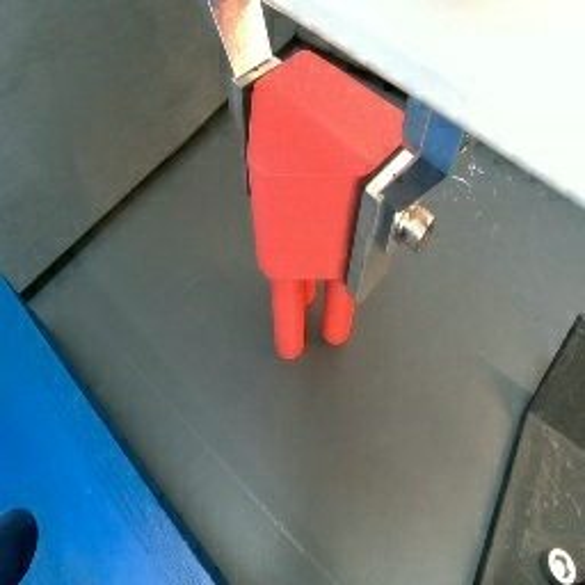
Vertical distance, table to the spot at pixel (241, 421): 0.0 inches.
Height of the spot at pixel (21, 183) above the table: 1.4 inches.
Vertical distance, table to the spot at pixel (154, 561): 2.0 inches.
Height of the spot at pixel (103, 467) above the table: 2.0 inches.
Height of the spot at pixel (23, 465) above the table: 2.0 inches.
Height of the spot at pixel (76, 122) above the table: 1.6 inches.
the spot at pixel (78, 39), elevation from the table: 2.5 inches.
